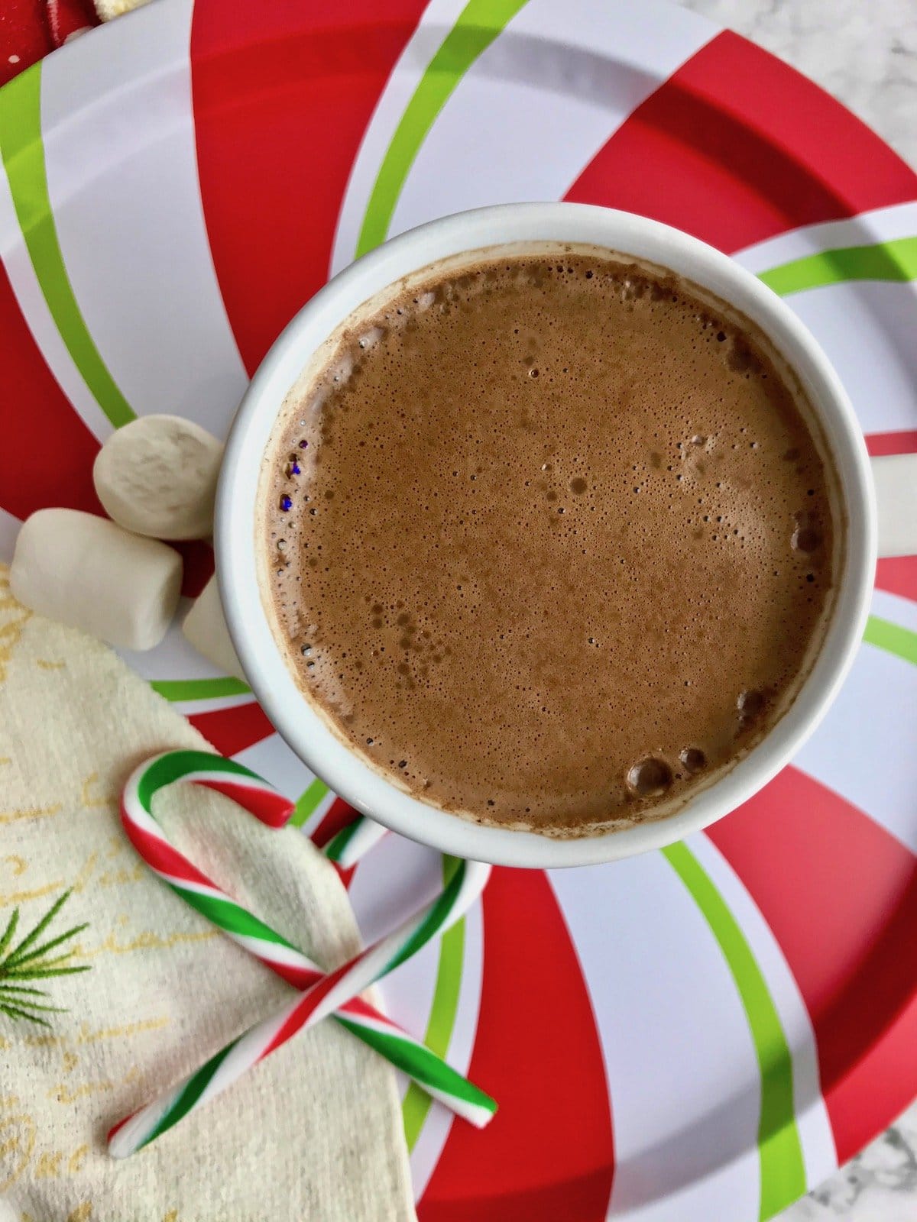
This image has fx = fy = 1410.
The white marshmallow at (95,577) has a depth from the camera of 9.4 inches.
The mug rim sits 8.3 inches from the camera.
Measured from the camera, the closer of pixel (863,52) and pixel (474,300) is pixel (474,300).
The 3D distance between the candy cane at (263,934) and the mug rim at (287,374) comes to 4.1 inches.
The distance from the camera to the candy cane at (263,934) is 10.0 inches.
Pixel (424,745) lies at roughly 8.9 inches from the camera.
